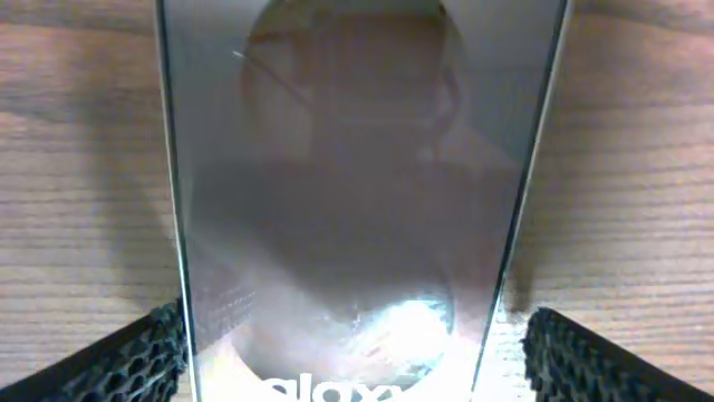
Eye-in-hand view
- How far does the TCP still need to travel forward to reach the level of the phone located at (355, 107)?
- 0.010 metres
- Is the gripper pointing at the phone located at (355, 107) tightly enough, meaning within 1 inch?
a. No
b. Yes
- a
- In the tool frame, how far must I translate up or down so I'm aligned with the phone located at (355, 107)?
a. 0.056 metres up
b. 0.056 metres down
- a
